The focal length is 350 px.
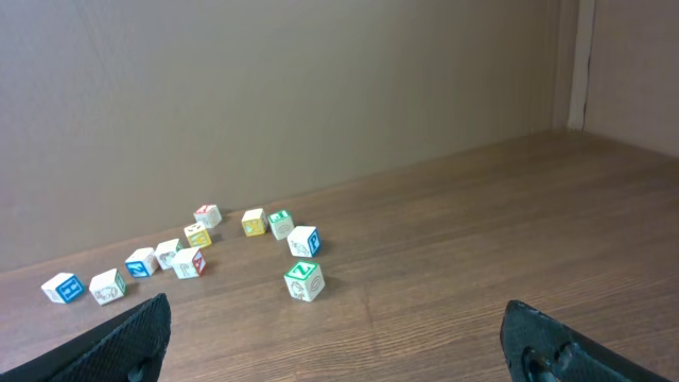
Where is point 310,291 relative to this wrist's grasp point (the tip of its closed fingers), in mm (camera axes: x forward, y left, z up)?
(279, 28, -75)

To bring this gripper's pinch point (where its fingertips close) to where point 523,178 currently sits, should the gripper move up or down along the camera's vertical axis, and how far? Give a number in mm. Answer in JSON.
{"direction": "up", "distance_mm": 52}

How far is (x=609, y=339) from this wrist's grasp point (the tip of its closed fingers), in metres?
0.286

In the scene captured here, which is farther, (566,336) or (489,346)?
(489,346)

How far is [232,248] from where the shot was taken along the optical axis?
1.689 ft

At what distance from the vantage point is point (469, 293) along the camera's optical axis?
0.338 m

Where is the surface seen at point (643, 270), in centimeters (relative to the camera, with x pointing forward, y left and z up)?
(31.9, -28.8, -7.5)

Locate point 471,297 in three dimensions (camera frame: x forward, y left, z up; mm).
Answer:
(333, -131, -105)

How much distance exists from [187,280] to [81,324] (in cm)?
13.1

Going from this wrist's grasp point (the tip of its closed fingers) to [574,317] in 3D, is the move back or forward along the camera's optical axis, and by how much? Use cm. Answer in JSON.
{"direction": "forward", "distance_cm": 19.5}

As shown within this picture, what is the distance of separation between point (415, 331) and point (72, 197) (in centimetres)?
60.3

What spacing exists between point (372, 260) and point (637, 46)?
0.525 m

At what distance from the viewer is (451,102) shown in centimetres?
61.3

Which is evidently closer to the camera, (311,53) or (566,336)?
(566,336)

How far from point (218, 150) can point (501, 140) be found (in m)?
0.523

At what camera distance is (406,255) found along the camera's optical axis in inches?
16.26

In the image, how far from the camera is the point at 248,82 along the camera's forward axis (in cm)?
55.2

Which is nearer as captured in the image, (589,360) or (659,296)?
(589,360)

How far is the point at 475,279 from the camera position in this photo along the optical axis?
352 mm

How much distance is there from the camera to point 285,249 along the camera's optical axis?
0.480 m

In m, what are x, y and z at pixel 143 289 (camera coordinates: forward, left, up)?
(0.466, 0.263, -0.135)

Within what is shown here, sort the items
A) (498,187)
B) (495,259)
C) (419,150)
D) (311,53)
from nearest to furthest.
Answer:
1. (495,259)
2. (498,187)
3. (311,53)
4. (419,150)

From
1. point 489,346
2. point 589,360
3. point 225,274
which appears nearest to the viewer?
point 589,360

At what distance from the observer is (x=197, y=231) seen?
0.527 metres

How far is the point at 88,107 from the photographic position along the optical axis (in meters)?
0.535

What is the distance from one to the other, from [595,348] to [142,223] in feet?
2.246

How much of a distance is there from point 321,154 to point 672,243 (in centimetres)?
46.9
